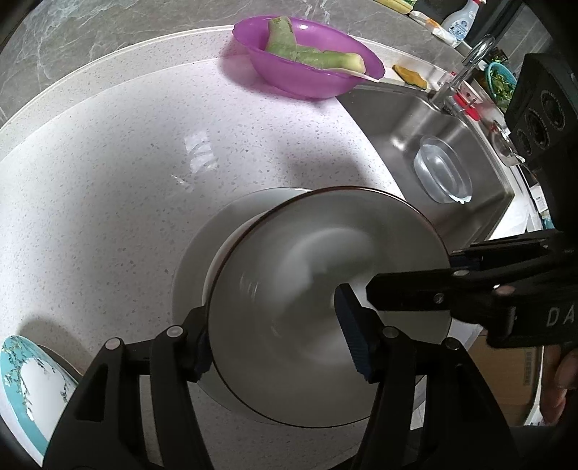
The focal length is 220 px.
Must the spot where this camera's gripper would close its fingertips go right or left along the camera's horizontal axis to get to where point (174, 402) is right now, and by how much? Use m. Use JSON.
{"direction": "left", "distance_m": 0.030}

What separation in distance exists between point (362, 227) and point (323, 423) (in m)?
0.108

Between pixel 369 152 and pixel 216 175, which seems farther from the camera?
pixel 369 152

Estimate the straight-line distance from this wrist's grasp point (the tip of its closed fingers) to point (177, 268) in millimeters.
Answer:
81

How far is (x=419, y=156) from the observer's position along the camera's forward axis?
23.77 inches

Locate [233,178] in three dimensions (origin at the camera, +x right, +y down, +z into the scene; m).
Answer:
(-0.047, -0.051, 0.188)

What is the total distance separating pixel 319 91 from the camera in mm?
230

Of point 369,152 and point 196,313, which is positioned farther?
point 369,152

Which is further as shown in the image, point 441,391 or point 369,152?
point 369,152

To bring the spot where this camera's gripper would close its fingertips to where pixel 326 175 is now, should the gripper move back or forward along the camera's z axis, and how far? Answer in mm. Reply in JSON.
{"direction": "forward", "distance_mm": 82}

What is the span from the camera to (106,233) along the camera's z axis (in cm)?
14.6

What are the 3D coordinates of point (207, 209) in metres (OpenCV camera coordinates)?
(-0.065, -0.022, 0.174)

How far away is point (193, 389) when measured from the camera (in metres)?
0.129

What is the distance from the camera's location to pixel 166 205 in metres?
0.167

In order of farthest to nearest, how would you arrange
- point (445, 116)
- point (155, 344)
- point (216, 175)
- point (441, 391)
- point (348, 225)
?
point (445, 116), point (216, 175), point (348, 225), point (155, 344), point (441, 391)

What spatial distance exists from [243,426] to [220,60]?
1.419 ft

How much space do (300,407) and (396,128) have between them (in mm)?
749

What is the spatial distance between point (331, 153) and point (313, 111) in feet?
0.222

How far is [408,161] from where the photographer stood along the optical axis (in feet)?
2.047

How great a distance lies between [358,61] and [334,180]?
188 mm

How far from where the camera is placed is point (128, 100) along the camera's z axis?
192 mm

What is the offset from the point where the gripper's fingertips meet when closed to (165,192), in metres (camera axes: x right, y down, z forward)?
(-0.104, -0.072, 0.039)

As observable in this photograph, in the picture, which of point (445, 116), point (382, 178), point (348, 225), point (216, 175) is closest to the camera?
point (348, 225)

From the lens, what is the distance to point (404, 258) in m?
0.115

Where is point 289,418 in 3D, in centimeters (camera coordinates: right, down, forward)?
(0.1, 9.0, 8.3)

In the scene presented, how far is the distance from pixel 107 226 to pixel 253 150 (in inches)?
6.05

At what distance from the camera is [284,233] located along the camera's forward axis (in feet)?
0.370
